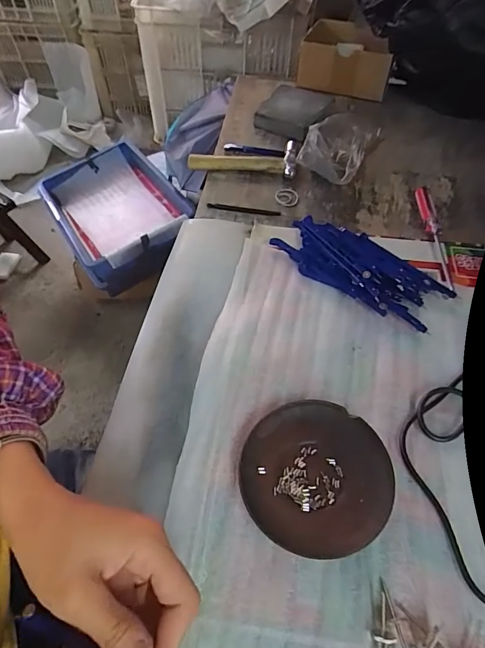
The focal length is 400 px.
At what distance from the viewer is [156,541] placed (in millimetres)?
228

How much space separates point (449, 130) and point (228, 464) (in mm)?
627

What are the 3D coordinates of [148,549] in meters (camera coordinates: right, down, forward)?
(-0.053, 0.126, 0.224)

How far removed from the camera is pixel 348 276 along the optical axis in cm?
42.2

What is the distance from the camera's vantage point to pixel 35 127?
1.551m

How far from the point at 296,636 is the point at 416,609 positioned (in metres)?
0.085

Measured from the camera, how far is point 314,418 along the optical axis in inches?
13.43

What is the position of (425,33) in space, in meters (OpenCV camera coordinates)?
(0.271, -0.430, 0.591)

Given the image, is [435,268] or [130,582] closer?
[130,582]

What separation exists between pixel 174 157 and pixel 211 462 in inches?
30.19

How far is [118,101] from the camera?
170.0 cm

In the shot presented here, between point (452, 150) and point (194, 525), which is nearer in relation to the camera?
point (194, 525)

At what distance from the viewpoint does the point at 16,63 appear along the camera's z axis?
1626 mm

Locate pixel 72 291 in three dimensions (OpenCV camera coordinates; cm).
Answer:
(-51.8, -10.0, 121.7)

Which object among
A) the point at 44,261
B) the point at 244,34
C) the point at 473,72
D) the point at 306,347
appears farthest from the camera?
the point at 44,261

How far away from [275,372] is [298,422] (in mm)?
52

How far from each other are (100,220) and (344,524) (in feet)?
3.242

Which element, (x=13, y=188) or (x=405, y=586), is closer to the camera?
(x=405, y=586)

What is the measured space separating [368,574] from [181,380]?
0.692 ft

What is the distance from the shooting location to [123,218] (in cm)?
105.2

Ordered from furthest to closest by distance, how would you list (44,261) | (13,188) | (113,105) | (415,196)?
(113,105), (13,188), (44,261), (415,196)

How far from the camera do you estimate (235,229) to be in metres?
0.486

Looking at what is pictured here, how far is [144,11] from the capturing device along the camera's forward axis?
3.211 ft
